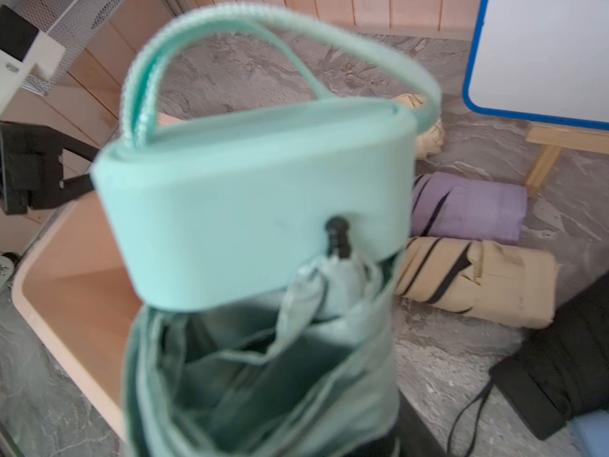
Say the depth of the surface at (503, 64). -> ~26.4cm
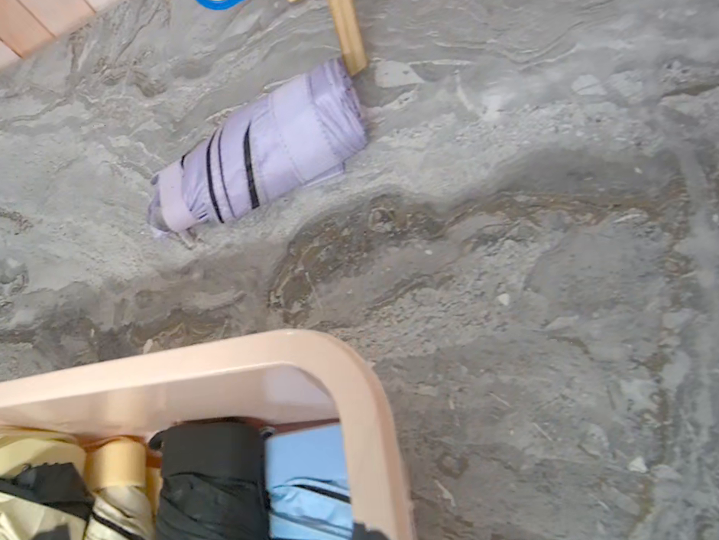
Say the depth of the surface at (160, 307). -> ~37.5cm
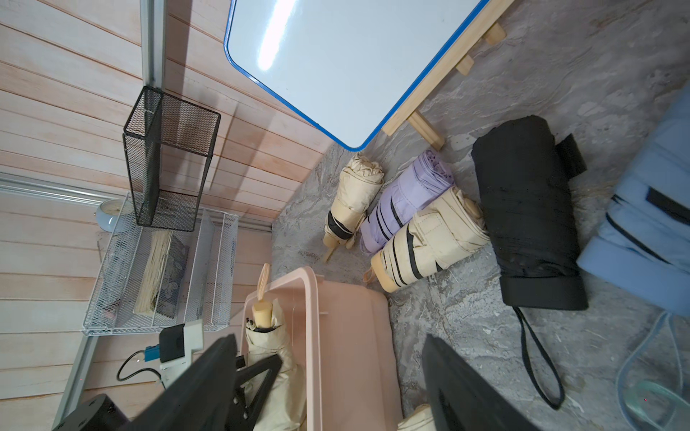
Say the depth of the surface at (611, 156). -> ~19.0cm
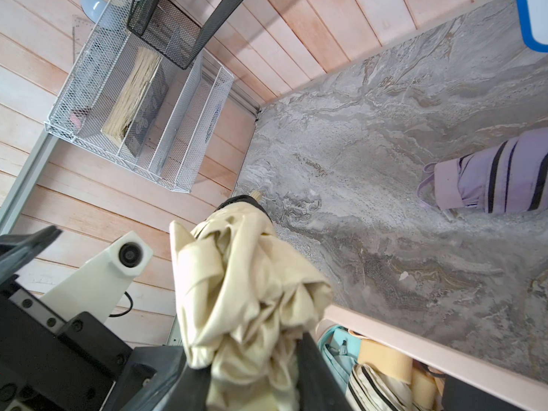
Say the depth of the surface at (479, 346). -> ~25.0cm
